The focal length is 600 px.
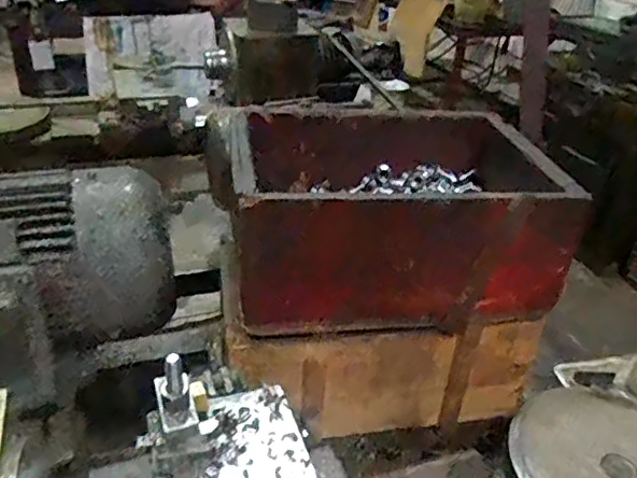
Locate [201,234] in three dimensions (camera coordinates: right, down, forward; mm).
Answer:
(-241, -10, 1242)

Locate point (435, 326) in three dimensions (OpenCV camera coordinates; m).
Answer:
(0.124, 0.093, 0.637)

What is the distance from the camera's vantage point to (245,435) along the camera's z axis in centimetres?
47.1

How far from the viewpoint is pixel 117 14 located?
263.7 centimetres

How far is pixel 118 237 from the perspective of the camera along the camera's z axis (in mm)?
605

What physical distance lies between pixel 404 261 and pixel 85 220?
320mm

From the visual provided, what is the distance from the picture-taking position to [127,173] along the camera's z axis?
2.181ft

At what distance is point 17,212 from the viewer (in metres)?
0.591

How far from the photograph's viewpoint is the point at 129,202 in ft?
2.012

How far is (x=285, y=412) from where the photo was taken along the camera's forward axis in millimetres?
493

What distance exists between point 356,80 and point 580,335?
172.6 centimetres

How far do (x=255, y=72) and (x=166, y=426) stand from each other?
0.956 meters

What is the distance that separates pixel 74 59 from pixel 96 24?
0.182 metres

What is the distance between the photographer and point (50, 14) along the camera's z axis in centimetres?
254.0

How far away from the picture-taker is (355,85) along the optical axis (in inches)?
49.43

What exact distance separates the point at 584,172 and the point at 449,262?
1998mm

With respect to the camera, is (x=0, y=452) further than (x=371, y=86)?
No

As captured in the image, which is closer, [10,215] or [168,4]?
[10,215]

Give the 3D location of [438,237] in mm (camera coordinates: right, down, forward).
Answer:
(117, -2, 585)

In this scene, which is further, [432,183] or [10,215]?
[432,183]

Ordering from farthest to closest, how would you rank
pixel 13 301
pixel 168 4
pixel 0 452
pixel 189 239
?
1. pixel 168 4
2. pixel 189 239
3. pixel 13 301
4. pixel 0 452

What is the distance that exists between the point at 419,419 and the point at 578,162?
185.8 centimetres

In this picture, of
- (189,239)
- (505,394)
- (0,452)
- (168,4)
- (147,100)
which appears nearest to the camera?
(0,452)
